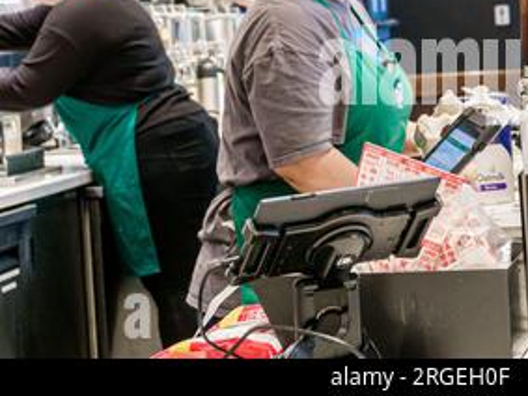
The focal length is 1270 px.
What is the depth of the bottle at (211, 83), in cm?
509.4
